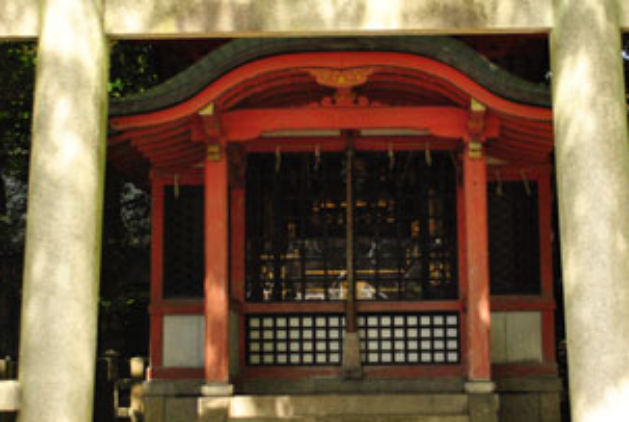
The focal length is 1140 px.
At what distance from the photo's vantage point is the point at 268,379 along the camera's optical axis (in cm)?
1268

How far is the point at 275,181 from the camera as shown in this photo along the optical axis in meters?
13.3

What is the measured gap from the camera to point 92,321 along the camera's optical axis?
652 cm

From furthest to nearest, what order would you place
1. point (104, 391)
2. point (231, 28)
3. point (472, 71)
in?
point (104, 391), point (472, 71), point (231, 28)

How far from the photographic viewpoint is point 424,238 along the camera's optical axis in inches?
518

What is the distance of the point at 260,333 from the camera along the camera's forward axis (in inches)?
515

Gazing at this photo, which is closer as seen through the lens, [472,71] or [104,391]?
[472,71]

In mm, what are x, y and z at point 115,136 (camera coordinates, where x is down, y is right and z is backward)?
(-793, -2108, -12109)

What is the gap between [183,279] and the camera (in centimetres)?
1333

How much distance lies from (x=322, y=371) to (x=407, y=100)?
322 centimetres

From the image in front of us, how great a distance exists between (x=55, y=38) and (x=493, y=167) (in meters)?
7.38

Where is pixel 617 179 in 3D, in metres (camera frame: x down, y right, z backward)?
(-0.18, 1.72, -6.40)

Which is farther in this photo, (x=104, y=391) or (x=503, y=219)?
(x=104, y=391)

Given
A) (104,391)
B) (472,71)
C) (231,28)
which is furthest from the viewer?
(104,391)

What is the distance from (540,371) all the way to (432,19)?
22.5 feet

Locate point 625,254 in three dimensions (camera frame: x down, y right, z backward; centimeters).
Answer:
(25, 175, -636)

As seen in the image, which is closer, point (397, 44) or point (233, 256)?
point (397, 44)

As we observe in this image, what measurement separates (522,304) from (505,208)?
3.86 feet

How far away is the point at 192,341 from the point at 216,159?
2.31 metres

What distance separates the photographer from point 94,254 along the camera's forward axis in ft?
21.4

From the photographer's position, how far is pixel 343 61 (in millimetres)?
10990

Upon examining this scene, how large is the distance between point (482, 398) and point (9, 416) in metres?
5.25

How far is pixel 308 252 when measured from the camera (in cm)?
1324
